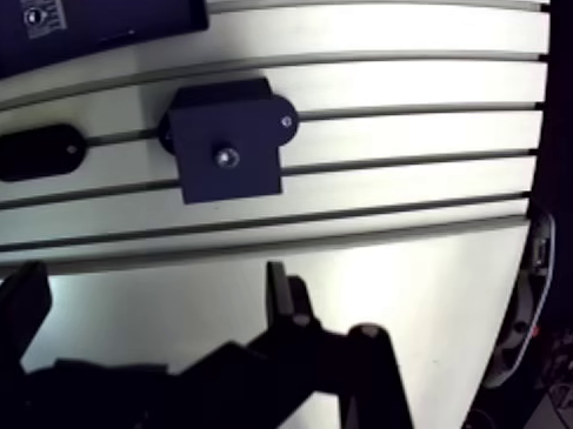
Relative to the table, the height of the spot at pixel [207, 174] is 7 cm.
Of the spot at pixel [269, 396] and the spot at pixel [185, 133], the spot at pixel [269, 396] is higher.
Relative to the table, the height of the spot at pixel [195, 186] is 7 cm.
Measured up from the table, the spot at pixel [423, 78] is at 0 cm.
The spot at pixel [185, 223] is 0 cm above the table.
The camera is 37 cm above the table.
